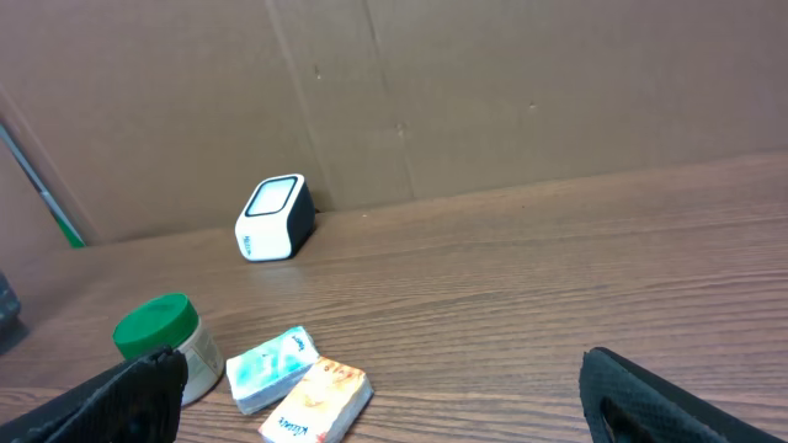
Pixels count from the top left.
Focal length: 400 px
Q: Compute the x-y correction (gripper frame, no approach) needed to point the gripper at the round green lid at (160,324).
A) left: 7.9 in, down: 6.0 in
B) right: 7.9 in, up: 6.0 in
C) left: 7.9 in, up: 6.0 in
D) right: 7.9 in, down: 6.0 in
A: A)
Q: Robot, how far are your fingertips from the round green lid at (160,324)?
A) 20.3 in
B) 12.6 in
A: B)
